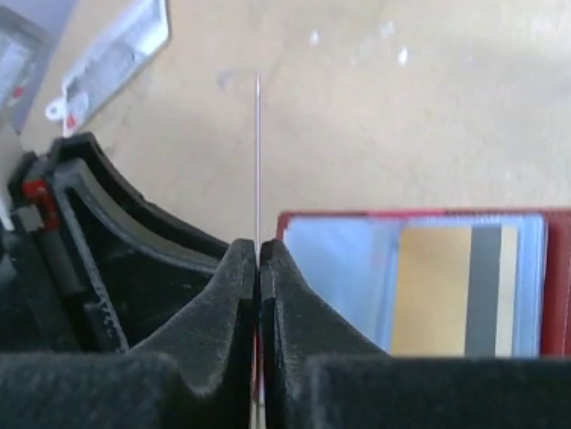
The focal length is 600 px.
> Depth to the spot at (473, 299), please. (in mm) Reply in plain English.
I'd estimate 241mm.
> Depth to the spot at (558, 15), please. (in mm) Reply in plain English.
I'd estimate 252mm.
> Depth to the spot at (365, 134), please. (in mm) Reply in plain English.
I'd estimate 311mm.
